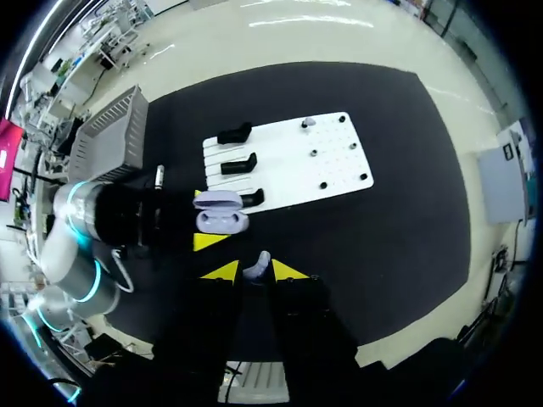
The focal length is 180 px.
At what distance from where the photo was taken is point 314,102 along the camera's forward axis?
0.324 meters

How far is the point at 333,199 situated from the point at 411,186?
0.189 metres

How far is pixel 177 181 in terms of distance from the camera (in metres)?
0.333

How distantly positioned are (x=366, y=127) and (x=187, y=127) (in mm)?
383

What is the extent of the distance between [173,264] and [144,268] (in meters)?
0.089

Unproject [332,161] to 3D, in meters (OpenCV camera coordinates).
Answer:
(0.125, -0.064, 0.296)

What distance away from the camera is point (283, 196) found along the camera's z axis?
0.298 metres

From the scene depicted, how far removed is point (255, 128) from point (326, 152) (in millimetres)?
138

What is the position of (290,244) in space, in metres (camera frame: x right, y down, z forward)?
(0.048, 0.078, 0.290)

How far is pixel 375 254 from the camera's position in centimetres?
26.6

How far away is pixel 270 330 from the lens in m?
0.270

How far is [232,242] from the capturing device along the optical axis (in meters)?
0.303

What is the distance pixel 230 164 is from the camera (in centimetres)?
29.2

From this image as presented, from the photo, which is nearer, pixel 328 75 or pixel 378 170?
pixel 378 170

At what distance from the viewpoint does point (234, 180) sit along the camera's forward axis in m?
0.312

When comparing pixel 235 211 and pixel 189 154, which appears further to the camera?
pixel 189 154

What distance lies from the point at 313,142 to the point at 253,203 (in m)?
0.155

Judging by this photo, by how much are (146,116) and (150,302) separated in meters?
0.473

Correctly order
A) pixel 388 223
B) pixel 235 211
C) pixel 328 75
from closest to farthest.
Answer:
pixel 235 211, pixel 388 223, pixel 328 75

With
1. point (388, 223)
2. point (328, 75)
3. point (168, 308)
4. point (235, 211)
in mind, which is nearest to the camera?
point (235, 211)

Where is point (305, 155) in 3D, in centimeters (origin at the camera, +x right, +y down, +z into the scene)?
(7.6, -7.4, 30.3)

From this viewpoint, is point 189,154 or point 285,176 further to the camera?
point 189,154

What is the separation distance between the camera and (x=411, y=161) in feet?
0.914
